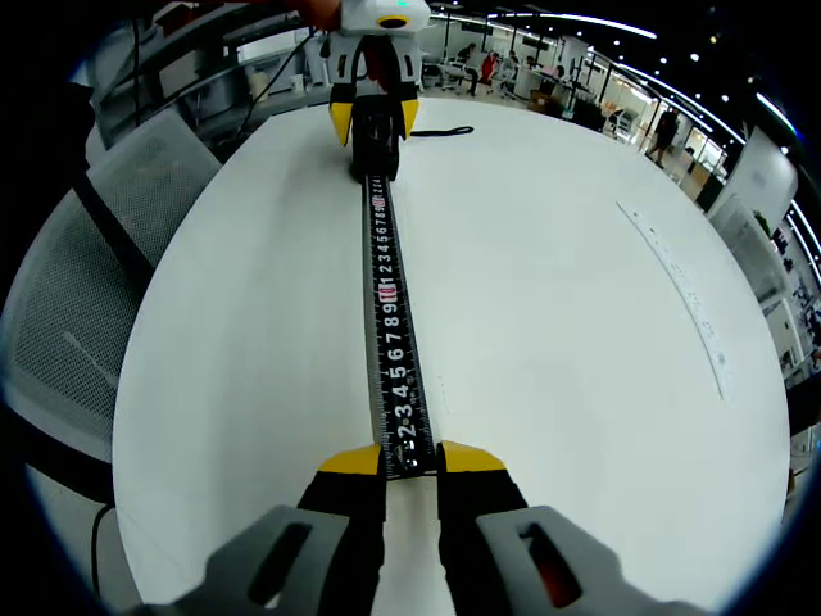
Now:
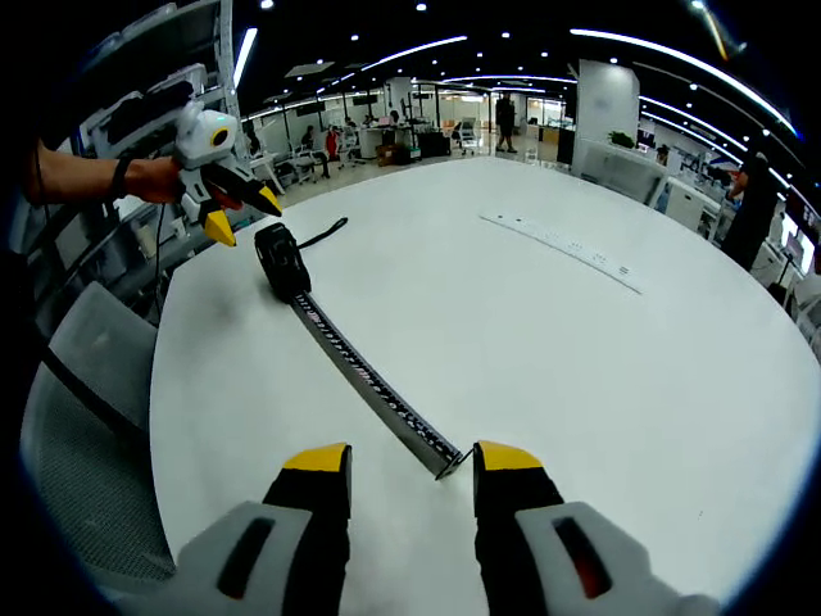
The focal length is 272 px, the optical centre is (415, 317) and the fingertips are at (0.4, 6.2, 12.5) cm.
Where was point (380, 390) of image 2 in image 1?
[396, 324]
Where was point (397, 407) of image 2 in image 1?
[401, 357]
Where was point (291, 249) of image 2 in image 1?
[389, 126]
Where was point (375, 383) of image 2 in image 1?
[397, 310]
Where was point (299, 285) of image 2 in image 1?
[383, 169]
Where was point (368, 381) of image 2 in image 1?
[388, 306]
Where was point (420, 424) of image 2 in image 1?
[415, 394]
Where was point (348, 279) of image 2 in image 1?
[441, 184]
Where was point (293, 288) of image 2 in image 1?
[374, 168]
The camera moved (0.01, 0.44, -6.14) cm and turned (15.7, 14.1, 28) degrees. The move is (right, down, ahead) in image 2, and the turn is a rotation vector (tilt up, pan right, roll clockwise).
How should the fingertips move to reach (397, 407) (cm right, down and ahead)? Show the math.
In image 1: (401, 357)
Lens distortion: small
With the camera's turn undone = (401, 357) rotated by (-15.7, -14.1, -28) degrees = (373, 458)
Parallax in y = 458 − 407 = 51 px
Pixels from centre = 458 − 317 = 141 px
Depth = (focal length × move down − pixels from centre × move ahead) / parallax = (272 × 0.44 − 141 × (-6.14)) / 51 = (119.68 − (-865.74)) / 51 = 985.42 / 51 = 19.3 cm
Right of the camera ≈ -1.4 cm
Down from the camera ≈ 6.6 cm
From the fingertips = (right, down, depth) − fingertips = (-1.4, 6.6, 19.3) − (0.4, 6.2, 12.5) = (-1.8, 0.4, 6.8) cm
Between the fingers? no
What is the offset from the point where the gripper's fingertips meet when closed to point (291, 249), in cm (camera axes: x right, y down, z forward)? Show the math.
In image 1: (389, 126)
Lens distortion: too large to triangulate
Depth ≈ 28.5 cm
Right of the camera ≈ -14.3 cm
Down from the camera ≈ -7.9 cm
From the fingertips = (right, down, depth) − fingertips = (-14.3, -7.9, 28.5) − (0.4, 6.2, 12.5) = (-14.7, -14.1, 16.0) cm
Between the fingers? no
